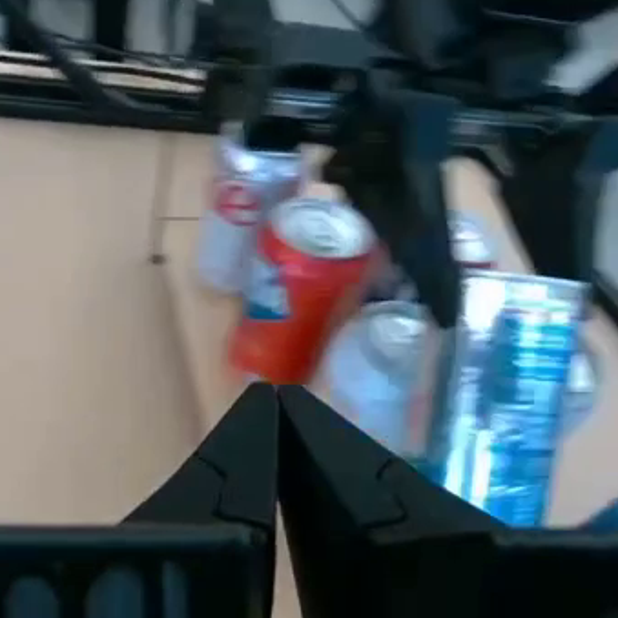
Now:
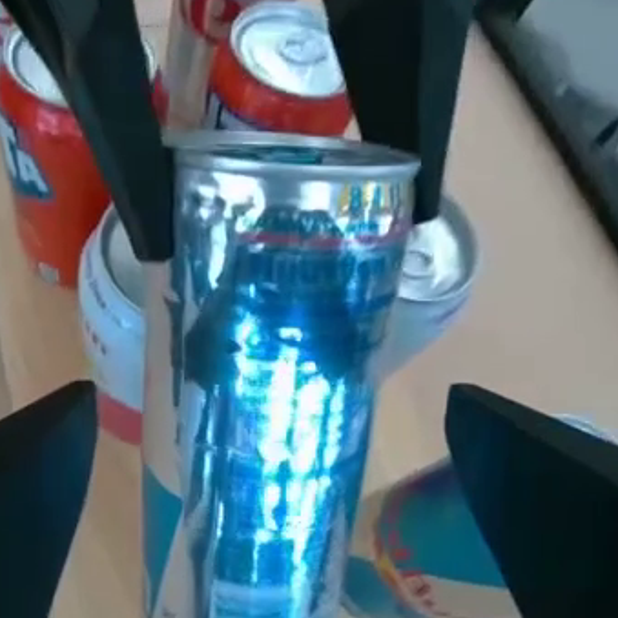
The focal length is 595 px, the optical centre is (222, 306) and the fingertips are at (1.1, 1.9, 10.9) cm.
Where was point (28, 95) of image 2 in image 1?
[289, 249]
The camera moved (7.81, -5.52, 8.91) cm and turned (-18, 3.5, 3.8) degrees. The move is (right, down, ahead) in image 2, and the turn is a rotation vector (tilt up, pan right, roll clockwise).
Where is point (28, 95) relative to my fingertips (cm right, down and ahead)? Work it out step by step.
Same point in image 1: (289, 249)
Lens distortion: small
With the camera's turn undone = (289, 249) rotated by (18, -3.5, -3.8) degrees = (245, 45)
Shift in x = 245 - 28 = 217 px
Pixels from centre = 245 - 222 = 23 px
Depth = (focal length * move right - pixels from centre * move ahead) / shift = (595 * 7.81 - 23 * 8.91) / 217 = (4646.95 - 204.93) / 217 = 4442.02 / 217 = 20.5 cm
Right of the camera = (x - centre x) * depth / focal length = (28 - 222) * 20.5 / 595 = -6.7 cm
Down from the camera = (y - centre y) * depth / focal length = (95 - 306) * 20.5 / 595 = -7.3 cm
From the fingertips = (right, down, depth) - fingertips = (-6.7, -7.3, 20.5) - (1.1, 1.9, 10.9) = (-7.8, -9.2, 9.6) cm
Between the fingers? no
